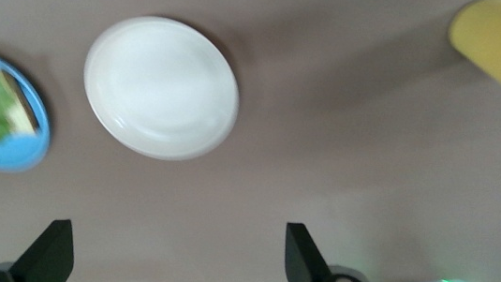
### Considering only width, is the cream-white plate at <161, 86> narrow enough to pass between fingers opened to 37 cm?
Yes.

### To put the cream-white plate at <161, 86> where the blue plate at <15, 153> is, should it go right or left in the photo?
Left.

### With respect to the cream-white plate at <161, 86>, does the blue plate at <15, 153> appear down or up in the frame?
Down.

